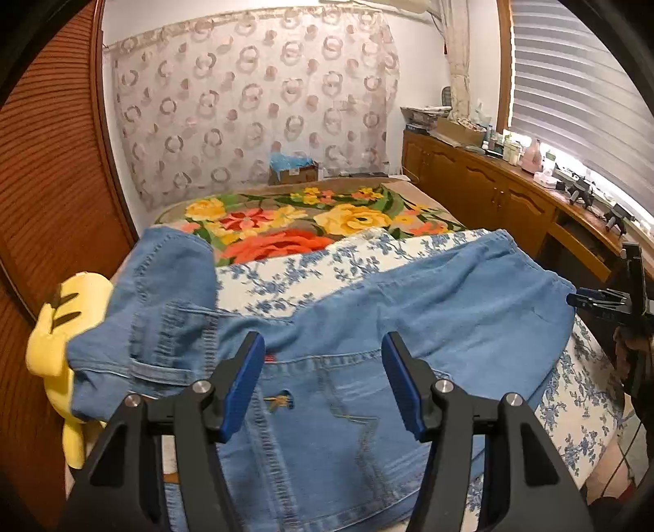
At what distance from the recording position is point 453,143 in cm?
144.6

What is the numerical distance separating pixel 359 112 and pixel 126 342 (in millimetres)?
2112

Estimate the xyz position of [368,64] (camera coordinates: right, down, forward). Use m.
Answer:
(0.352, -1.653, 1.476)

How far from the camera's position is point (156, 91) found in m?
1.18

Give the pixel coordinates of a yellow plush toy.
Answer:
[61, 327]

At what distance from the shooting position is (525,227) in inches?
41.01

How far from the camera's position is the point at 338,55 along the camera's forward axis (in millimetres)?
1398

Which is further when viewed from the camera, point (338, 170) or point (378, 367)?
point (338, 170)

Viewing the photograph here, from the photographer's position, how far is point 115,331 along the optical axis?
7.25 inches

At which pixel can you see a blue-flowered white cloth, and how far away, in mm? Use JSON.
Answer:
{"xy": [327, 266], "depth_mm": 358}

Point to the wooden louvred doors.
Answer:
(49, 164)

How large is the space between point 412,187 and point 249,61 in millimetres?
1483

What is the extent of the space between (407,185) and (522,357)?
53.53 inches

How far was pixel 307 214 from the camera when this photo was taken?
108.9 cm

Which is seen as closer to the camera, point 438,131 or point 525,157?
point 525,157

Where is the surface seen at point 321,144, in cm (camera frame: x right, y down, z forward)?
(-2.7, -102.4, 185.5)

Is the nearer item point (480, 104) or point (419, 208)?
point (419, 208)

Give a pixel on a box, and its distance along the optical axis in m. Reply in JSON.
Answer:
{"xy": [292, 172], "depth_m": 1.731}

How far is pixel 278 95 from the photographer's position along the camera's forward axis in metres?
1.53

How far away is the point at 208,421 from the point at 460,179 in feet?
6.08

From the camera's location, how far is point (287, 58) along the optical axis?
1.35 metres
